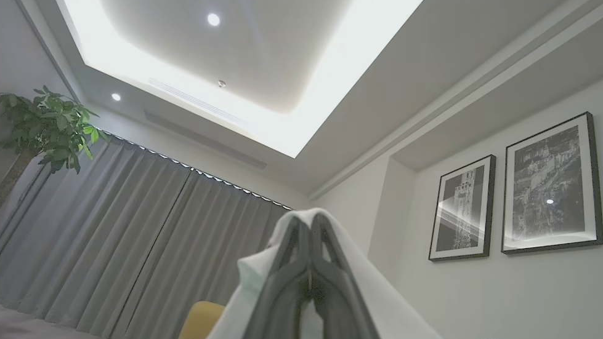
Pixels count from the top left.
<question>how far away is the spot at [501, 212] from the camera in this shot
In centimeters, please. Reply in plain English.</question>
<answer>The camera is separated from the spot at [501, 212] by 148.0 cm.</answer>
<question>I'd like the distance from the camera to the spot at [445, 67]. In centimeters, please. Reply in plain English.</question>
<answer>The camera sees the spot at [445, 67] at a depth of 183.5 cm.</answer>
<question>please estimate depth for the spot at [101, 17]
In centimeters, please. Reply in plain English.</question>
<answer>The camera sees the spot at [101, 17] at a depth of 260.3 cm.</answer>
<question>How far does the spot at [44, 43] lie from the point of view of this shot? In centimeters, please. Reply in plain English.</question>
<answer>The spot at [44, 43] lies at roughly 261.1 cm from the camera.</answer>
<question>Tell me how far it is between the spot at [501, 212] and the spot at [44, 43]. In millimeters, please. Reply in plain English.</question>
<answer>distance from the spot at [501, 212] to the spot at [44, 43] is roughly 3628 mm</answer>
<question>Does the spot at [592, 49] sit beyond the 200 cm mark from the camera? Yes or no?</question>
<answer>no</answer>
